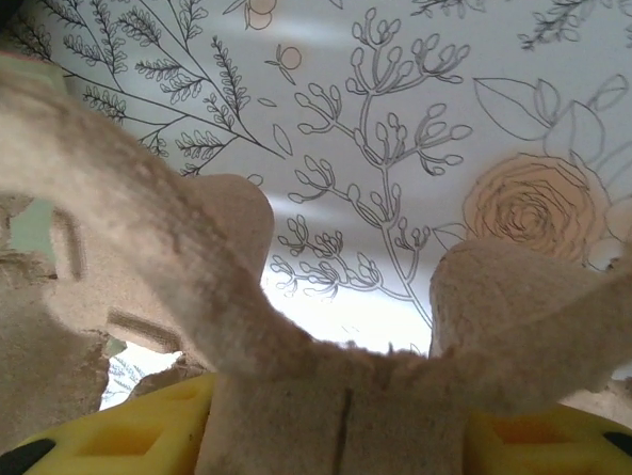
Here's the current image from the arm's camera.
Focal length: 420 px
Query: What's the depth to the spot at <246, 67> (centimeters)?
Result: 13.7 centimeters
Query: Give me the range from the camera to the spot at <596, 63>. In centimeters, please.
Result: 11.2 centimeters
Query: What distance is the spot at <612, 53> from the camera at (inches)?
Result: 4.3 inches
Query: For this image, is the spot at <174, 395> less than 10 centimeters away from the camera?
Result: Yes
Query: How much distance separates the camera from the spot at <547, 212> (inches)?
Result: 4.9 inches
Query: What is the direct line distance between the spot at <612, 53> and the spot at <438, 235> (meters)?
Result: 0.068 meters
